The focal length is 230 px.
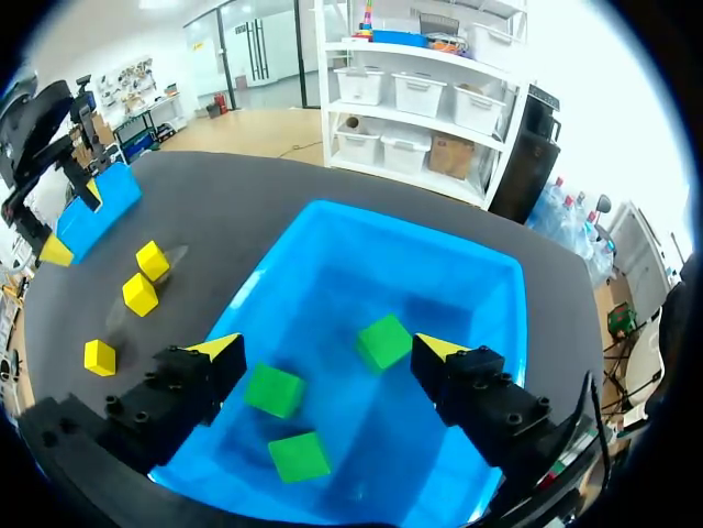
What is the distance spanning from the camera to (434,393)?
77mm

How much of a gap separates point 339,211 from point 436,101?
122.6cm

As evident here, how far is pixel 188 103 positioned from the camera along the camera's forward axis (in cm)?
289.4

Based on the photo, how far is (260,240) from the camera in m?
0.250

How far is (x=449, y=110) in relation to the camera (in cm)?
105.1

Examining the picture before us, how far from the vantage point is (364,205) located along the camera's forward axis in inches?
11.10

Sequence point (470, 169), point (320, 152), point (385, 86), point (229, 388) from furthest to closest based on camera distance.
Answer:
1. point (320, 152)
2. point (470, 169)
3. point (385, 86)
4. point (229, 388)

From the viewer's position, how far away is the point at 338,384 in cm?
15.5

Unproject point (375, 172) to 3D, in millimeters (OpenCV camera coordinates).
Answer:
(242, -551, 1428)

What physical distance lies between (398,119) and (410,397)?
1.308m

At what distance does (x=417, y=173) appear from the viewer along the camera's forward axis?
1.317 metres

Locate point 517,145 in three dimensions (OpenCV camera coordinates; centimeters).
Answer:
(100.3, -62.0, 89.0)

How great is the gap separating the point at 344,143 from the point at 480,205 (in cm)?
95.4

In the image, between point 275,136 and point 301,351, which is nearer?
point 301,351

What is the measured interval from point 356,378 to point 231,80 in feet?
14.164

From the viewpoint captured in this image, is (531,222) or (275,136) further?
(275,136)

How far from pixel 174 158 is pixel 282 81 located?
3.189 metres

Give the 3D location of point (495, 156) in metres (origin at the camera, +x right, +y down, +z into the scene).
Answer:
(0.956, -0.607, 1.070)

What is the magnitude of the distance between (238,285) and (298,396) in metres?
0.124

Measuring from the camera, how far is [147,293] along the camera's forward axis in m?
0.178

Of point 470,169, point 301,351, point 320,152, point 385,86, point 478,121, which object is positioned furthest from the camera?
point 320,152

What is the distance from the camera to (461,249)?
5.76 inches

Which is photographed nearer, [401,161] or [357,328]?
[357,328]
